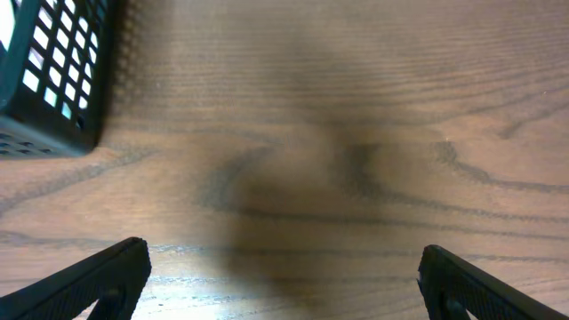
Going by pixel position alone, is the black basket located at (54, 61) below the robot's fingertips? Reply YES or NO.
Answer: NO.
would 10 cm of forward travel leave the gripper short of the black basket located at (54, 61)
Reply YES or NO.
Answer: NO.
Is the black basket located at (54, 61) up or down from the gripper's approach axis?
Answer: Up.
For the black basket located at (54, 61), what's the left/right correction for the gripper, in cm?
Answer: Left: 12.1 cm.
